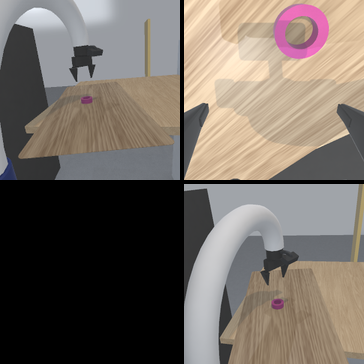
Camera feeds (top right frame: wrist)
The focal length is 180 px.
What's the along-axis gap between the gripper tips and the roll of tape seen at (315, 36)? Around 7.8 centimetres
Do we move right or left to line up with the roll of tape seen at (315, 36)? Right
how far is the roll of tape seen at (315, 36) off the gripper line vertically in the hand cam 3.5 centimetres up
